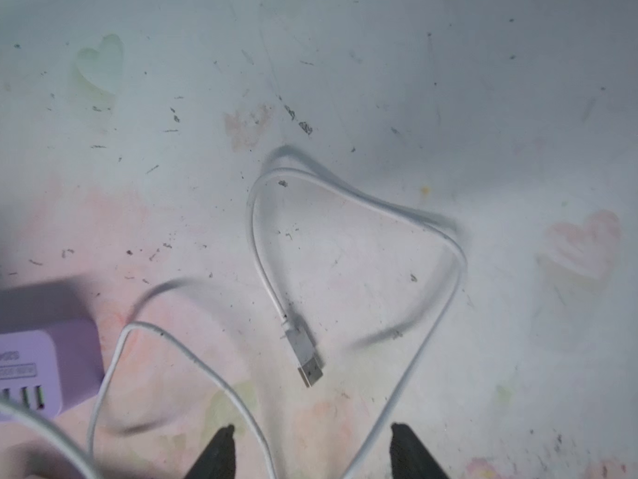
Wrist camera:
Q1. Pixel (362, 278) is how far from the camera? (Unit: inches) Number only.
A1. 7.3

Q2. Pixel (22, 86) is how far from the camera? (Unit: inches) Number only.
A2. 8.2

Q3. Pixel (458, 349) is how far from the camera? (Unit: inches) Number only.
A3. 7.1

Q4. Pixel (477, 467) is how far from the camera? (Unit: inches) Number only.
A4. 7.0

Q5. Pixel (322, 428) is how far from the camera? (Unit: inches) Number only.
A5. 7.3

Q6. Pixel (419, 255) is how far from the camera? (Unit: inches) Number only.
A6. 7.2

